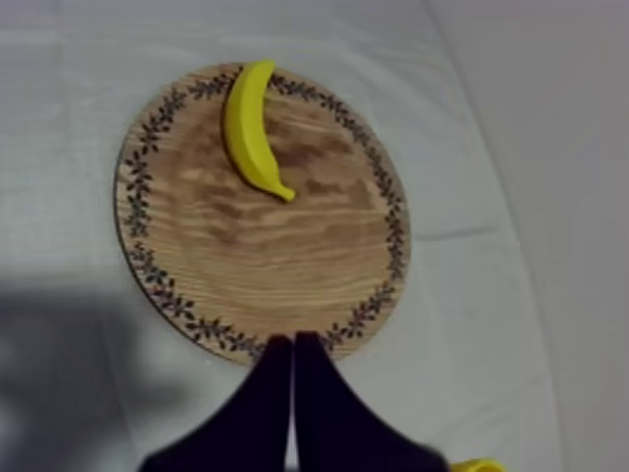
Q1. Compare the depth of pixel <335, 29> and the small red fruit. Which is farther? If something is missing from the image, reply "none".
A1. none

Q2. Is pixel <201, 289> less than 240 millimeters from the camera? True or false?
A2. False

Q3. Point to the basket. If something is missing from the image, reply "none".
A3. none

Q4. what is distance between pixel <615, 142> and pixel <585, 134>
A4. About 44 millimeters

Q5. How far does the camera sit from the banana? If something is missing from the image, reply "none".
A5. About 429 millimeters

